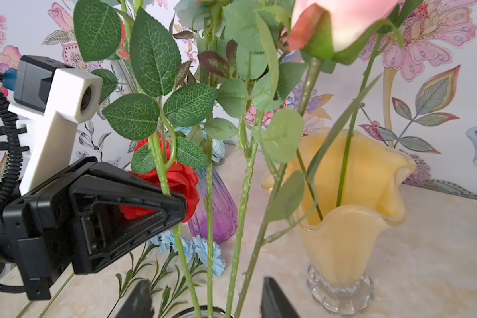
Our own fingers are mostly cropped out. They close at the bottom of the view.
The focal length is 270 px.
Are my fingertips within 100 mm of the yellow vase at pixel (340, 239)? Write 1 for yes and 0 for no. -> 0
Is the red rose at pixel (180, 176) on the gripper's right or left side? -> To bring the tool in line with the red rose at pixel (180, 176), nudge it left.
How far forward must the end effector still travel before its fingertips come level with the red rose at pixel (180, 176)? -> Ignoring sideways offset, the red rose at pixel (180, 176) is ahead of the fingertips along the gripper's pointing direction by 133 mm.
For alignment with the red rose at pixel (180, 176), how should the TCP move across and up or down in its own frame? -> The in-plane displacement from the gripper axis to the red rose at pixel (180, 176) amounts to 23 mm left and 37 mm down.
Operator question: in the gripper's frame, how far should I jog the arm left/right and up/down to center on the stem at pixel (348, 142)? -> In the gripper's own frame, pointing the fingers straight at the stem at pixel (348, 142) calls for a shift of 174 mm right and 56 mm down.
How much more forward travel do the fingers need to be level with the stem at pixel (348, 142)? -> Moving straight along its axis, the tool tip reaches the level of the stem at pixel (348, 142) after 235 mm.
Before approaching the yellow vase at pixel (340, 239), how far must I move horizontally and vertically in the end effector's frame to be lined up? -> The in-plane displacement from the gripper axis to the yellow vase at pixel (340, 239) amounts to 138 mm right and 117 mm down.
